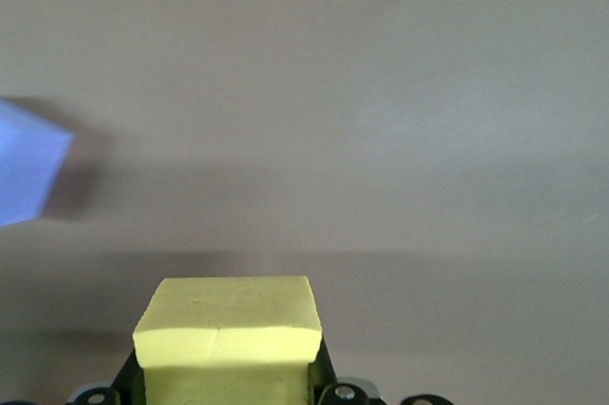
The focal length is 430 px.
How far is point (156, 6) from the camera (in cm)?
26.4
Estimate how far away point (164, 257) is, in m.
0.278
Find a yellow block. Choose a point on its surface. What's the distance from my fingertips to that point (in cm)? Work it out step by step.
Where the fingertips would meet: pixel (231, 354), depth ≈ 16.4 cm
Yellow block: pixel (226, 345), depth ≈ 12.8 cm
Forward = object depth − fingertip depth = 12.8 − 16.4 = -3.6 cm
Right of the fingertips ≈ 0.1 cm
Down from the fingertips ≈ -1.6 cm
Distance = √(forward² + right² + down²) = √((-3.6)² + 0.1² + (-1.6)²) = 3.9 cm
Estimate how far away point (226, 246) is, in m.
0.276
